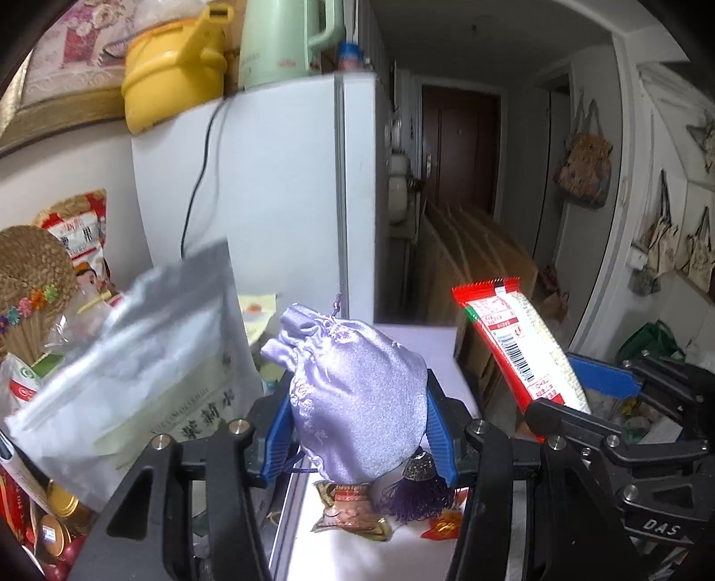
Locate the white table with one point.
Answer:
[415,558]

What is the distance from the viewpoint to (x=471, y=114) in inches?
93.10

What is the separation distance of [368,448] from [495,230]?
87.4cm

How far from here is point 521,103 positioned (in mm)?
1857

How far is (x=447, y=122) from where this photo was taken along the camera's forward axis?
249.3 cm

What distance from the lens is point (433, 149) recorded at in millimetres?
2704

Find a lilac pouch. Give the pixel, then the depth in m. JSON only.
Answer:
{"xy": [352, 393], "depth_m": 0.086}

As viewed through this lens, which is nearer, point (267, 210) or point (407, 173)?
point (267, 210)

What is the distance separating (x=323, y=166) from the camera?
1.152 feet

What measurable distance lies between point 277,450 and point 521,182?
3042 mm

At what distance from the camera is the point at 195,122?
327 millimetres

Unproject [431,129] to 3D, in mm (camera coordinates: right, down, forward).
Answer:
(840, -1944, 2575)

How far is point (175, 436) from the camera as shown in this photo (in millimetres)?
137

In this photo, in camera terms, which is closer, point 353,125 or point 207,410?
point 207,410

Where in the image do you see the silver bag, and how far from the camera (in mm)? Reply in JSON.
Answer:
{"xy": [130, 366], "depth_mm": 113}

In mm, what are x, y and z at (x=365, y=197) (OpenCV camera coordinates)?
(12, -147, 366)

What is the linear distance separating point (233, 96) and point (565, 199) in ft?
6.40

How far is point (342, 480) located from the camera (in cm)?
8.5

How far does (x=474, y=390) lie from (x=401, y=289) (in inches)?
32.25

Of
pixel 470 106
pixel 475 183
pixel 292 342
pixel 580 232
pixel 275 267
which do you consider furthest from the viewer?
pixel 475 183
